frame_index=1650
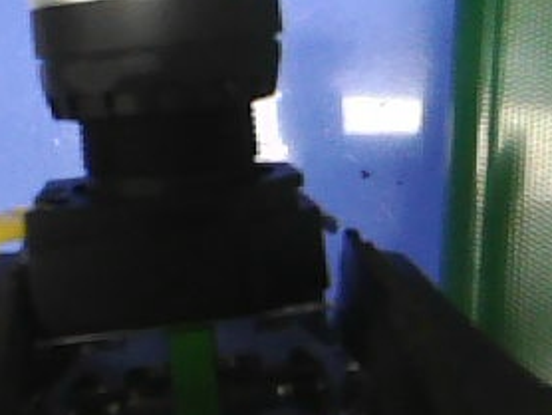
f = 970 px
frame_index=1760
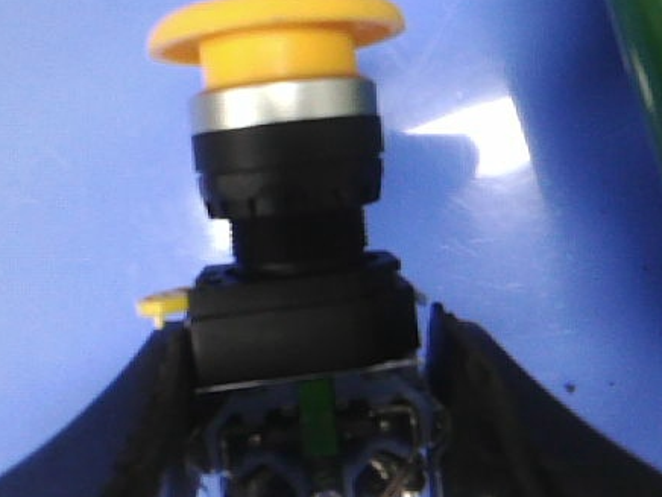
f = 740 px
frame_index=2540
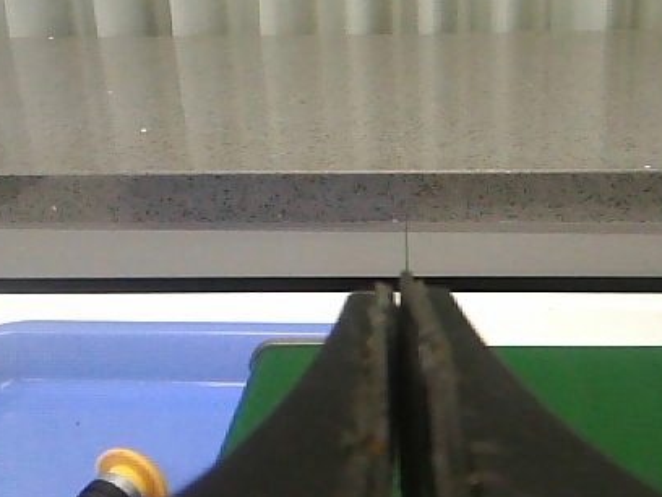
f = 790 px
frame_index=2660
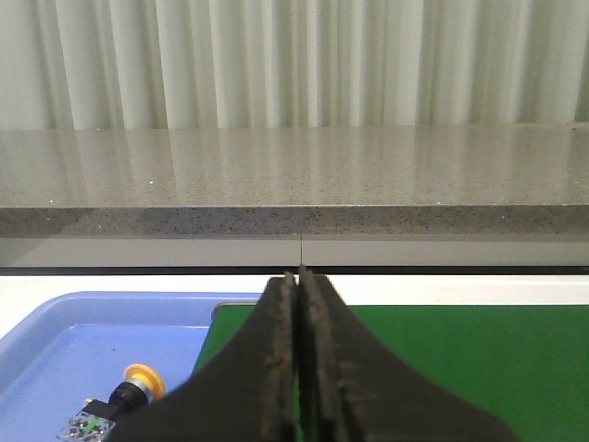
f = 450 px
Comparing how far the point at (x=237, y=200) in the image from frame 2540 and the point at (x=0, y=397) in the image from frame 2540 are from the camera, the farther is the point at (x=237, y=200) in the image from frame 2540.
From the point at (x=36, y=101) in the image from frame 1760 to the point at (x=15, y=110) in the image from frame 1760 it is 0.6 cm.
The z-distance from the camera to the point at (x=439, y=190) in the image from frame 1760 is 17.8 cm.
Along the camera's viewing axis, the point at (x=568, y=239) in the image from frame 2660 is 57.1 cm out.
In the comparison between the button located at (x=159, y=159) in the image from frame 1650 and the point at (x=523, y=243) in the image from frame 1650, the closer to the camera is the button located at (x=159, y=159) in the image from frame 1650.
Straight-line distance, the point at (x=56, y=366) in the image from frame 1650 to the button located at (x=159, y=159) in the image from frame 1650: 2.6 cm.
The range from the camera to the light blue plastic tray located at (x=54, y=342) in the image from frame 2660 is 47.8 cm.
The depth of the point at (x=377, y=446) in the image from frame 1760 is 11.1 cm.
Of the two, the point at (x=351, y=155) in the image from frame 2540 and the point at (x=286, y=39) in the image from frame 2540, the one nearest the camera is the point at (x=351, y=155) in the image from frame 2540.
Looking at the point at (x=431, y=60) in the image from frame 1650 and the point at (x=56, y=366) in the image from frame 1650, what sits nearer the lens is the point at (x=56, y=366) in the image from frame 1650.
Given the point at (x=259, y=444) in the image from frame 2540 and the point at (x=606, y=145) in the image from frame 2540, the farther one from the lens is the point at (x=606, y=145) in the image from frame 2540.
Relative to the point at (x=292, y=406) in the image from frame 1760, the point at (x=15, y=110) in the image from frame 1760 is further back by 7.7 cm.
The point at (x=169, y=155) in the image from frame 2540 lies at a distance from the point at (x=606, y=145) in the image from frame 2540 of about 34.0 cm.
